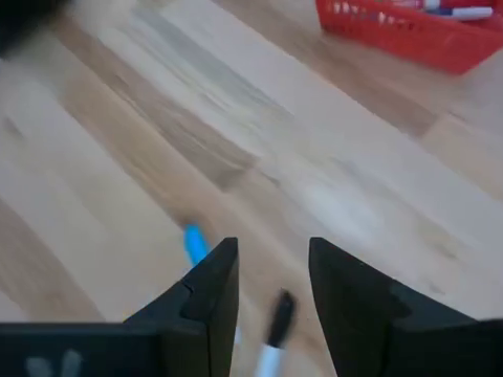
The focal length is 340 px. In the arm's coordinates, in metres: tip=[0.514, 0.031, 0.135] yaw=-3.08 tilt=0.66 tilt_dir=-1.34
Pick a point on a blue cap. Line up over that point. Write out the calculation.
Blue cap: at (196, 246)
Going straight down, the gripper lands at: (280, 271)
Error right in the picture ≈ -0.063 m
Error up in the picture ≈ 0.019 m
Picture right, in the arm's axes = (cos(yaw), sin(yaw)) = (cos(-3.08), sin(-3.08)) = (-0.998, -0.062)
Picture up, in the arm's axes = (-sin(yaw), cos(yaw)) = (0.062, -0.998)
Move = error right × picture right + error up × picture up = -0.063 × (-0.998, -0.062) + 0.019 × (0.062, -0.998) = (0.064, -0.015) m
New position = tip + move = (0.514, 0.031) + (0.064, -0.015) = (0.578, 0.016) m
Distance to move = √(0.064² + (-0.015)²) = 0.066 m
Already lined up (within 0.02 m)? 0.066 ≥ 0.02, so no
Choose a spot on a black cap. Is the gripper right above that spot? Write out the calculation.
Black cap: at (280, 312)
Going straight down, the gripper lands at: (280, 271)
Error right in the picture ≈ -0.001 m
Error up in the picture ≈ -0.028 m
Picture right, in the arm's axes = (cos(yaw), sin(yaw)) = (cos(-3.08), sin(-3.08)) = (-0.998, -0.062)
Picture up, in the arm's axes = (-sin(yaw), cos(yaw)) = (0.062, -0.998)
Move = error right × picture right + error up × picture up = -0.001 × (-0.998, -0.062) + (-0.028) × (0.062, -0.998) = (-0.001, 0.028) m
New position = tip + move = (0.514, 0.031) + (-0.001, 0.028) = (0.513, 0.059) m
Distance to move = √((-0.001)² + 0.028²) = 0.028 m
Lined up (within 0.02 m)? 0.028 ≥ 0.02, so no
